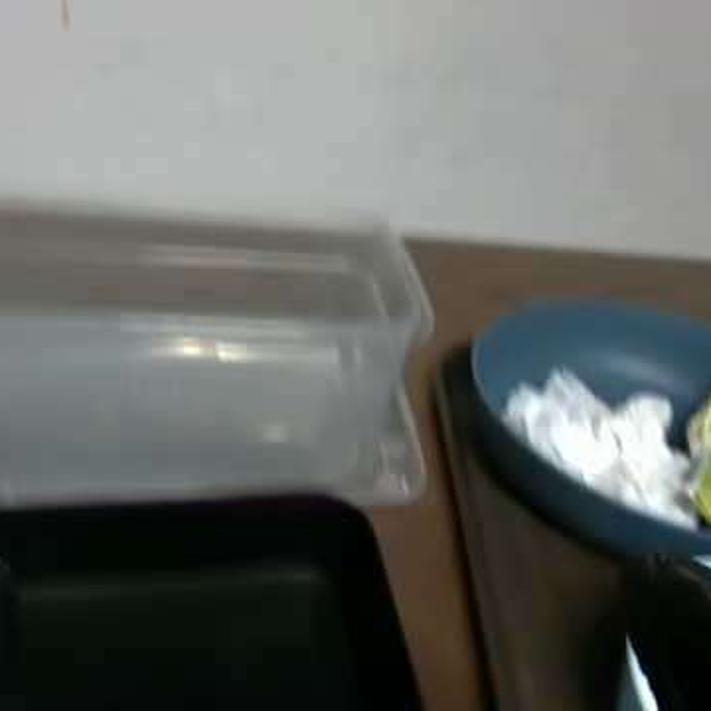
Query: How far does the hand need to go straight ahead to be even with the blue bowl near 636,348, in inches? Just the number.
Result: 12
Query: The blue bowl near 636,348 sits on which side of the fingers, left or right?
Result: right
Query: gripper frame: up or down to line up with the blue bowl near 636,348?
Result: down
